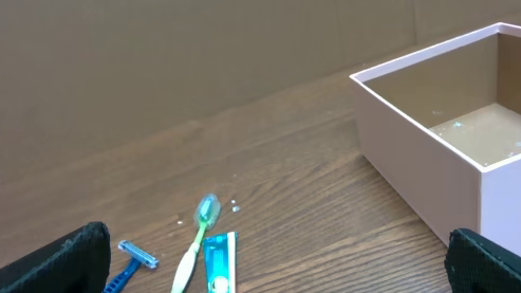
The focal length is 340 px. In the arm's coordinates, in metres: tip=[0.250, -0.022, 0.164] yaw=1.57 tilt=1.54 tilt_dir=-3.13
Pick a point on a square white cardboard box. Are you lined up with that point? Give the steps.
Square white cardboard box: pixel (487, 111)
Where the gripper would land, going straight down: below the picture
Error right in the picture ≈ 0.212 m
Error up in the picture ≈ 0.297 m
Picture right, in the arm's axes = (cos(yaw), sin(yaw)) = (cos(1.57), sin(1.57)) = (0.001, 1.000)
Picture up, in the arm's axes = (-sin(yaw), cos(yaw)) = (-1.000, 0.001)
Move = error right × picture right + error up × picture up = 0.212 × (0.001, 1.000) + 0.297 × (-1.000, 0.001) = (-0.297, 0.212) m
Goal = tip + move = (0.250, -0.022) + (-0.297, 0.212) = (-0.047, 0.190) m
Distance to move = √((-0.297)² + 0.212²) = 0.365 m
Lined up (within 0.02 m)? 0.365 ≥ 0.02, so no
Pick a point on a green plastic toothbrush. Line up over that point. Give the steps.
Green plastic toothbrush: pixel (206, 216)
Where the gripper would land, going straight down: below the picture
Error right in the picture ≈ -0.125 m
Error up in the picture ≈ 0.207 m
Picture right, in the arm's axes = (cos(yaw), sin(yaw)) = (cos(1.57), sin(1.57)) = (0.001, 1.000)
Picture up, in the arm's axes = (-sin(yaw), cos(yaw)) = (-1.000, 0.001)
Move = error right × picture right + error up × picture up = -0.125 × (0.001, 1.000) + 0.207 × (-1.000, 0.001) = (-0.207, -0.125) m
Goal = tip + move = (0.250, -0.022) + (-0.207, -0.125) = (0.043, -0.147) m
Distance to move = √((-0.207)² + (-0.125)²) = 0.242 m
Lined up before the move (within 0.02 m)? 0.242 ≥ 0.02, so no
